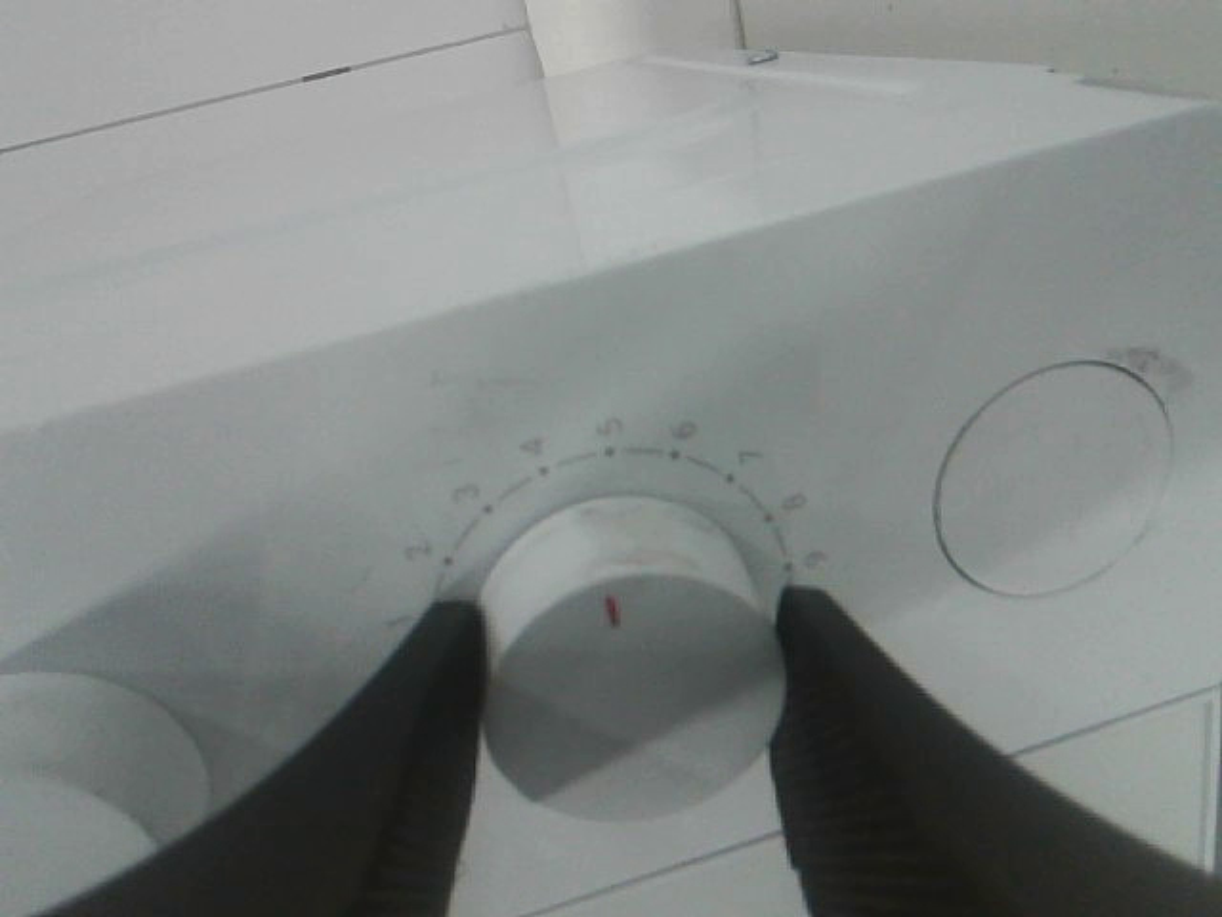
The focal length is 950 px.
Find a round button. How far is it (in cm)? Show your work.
Pixel: (1054, 474)
Edges: (950, 565), (1158, 394)
Apparent size = √((1158 − 950)² + (565 − 394)²) = 269 px
Physical size ≈ 3.4 cm
Depth = focal length × physical size ÷ apparent size = 950 × 3.4 ÷ 269 = 12.0 cm
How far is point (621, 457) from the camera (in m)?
0.112
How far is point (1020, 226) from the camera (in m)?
0.114
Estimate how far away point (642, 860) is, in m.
0.141
